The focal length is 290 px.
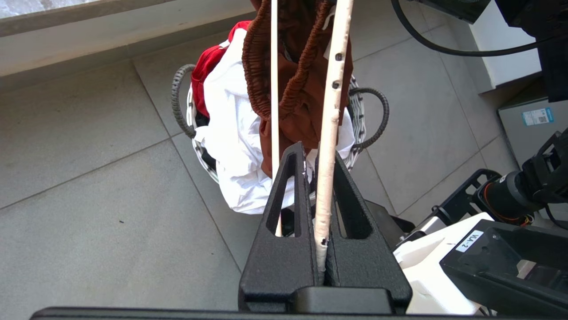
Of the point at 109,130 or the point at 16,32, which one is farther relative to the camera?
the point at 109,130

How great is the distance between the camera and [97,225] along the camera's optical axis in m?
0.72

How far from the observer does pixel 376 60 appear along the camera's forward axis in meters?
1.14

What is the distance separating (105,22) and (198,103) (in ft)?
0.95

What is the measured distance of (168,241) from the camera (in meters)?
0.79

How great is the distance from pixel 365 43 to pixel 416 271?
3.272ft

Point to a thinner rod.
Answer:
[274, 66]

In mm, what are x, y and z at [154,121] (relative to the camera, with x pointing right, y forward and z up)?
(-359, 800, 116)

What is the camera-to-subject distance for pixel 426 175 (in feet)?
3.95

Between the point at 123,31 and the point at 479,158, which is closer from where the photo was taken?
the point at 123,31

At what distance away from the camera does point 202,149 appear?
516 mm

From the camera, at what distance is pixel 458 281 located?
0.30 m

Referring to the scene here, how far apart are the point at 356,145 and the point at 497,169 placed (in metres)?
1.18

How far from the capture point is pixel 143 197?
77.1 centimetres

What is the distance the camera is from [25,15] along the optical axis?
48.1cm

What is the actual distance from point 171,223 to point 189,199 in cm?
8.0

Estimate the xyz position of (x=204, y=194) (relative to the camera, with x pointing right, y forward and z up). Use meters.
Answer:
(-0.228, 0.835, -0.087)

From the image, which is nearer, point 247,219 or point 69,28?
point 69,28
